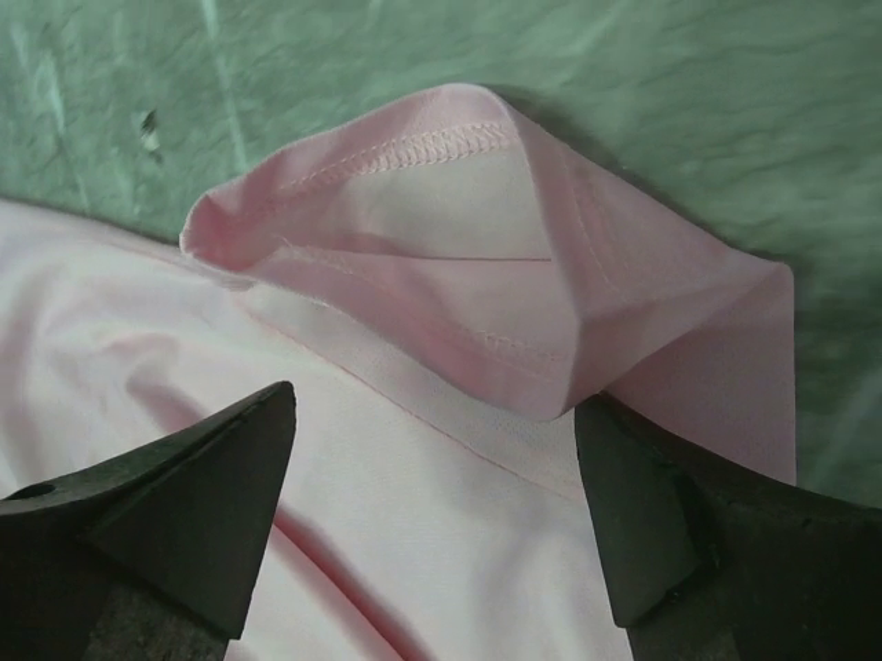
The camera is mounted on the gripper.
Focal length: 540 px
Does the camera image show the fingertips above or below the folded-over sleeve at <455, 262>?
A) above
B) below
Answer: B)
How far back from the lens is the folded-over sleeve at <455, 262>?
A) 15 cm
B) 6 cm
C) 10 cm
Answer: A)
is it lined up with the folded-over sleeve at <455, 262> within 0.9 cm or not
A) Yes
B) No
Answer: B)
